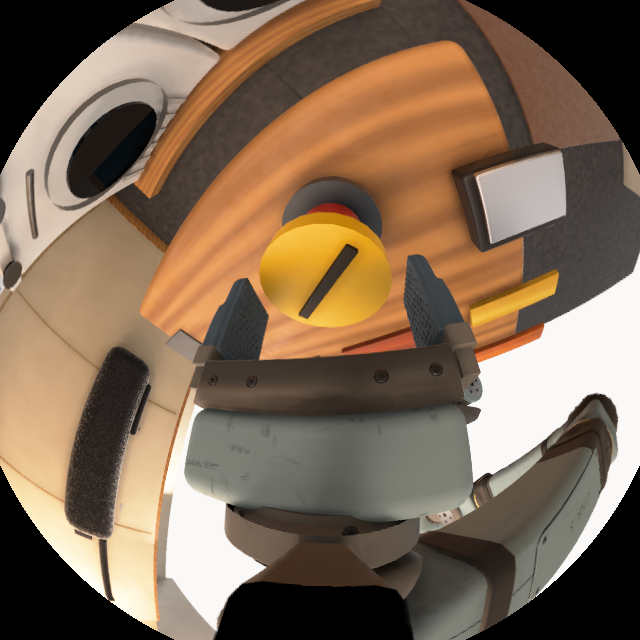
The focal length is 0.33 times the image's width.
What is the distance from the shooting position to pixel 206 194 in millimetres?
182

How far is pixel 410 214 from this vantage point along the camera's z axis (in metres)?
0.18

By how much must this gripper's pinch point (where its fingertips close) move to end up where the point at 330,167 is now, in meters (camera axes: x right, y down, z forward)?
(0.004, -0.119, 0.028)

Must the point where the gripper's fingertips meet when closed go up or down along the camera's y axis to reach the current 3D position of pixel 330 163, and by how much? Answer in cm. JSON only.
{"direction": "up", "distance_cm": 12.1}

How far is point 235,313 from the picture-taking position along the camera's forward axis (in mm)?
108

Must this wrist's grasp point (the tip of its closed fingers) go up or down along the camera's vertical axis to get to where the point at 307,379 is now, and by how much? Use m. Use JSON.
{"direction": "down", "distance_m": 0.039}

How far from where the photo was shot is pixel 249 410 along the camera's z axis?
62 mm

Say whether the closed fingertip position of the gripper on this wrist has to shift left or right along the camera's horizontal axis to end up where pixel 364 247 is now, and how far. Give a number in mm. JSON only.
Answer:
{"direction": "right", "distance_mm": 19}

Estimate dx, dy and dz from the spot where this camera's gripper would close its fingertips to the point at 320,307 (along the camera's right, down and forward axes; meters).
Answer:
(-0.005, 0.011, 0.020)

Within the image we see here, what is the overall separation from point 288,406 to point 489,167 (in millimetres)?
223

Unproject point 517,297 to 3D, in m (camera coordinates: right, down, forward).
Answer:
(0.299, -0.034, 0.220)

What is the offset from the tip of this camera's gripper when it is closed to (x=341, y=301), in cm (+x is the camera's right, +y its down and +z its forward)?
(0.9, 0.7, 1.4)

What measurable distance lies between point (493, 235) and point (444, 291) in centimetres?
14.2

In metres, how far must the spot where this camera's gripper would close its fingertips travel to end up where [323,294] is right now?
0.008

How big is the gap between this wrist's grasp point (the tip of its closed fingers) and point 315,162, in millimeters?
126

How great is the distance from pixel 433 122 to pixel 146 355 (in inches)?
55.25

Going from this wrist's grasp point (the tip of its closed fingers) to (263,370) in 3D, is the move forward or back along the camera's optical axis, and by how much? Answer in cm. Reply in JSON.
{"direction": "back", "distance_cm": 5.9}

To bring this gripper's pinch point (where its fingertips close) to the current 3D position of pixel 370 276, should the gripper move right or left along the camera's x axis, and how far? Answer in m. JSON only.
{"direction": "right", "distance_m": 0.025}

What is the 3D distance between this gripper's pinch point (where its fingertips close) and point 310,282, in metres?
0.01

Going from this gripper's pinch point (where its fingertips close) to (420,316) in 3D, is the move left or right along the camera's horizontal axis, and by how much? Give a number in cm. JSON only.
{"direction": "right", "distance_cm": 4.4}
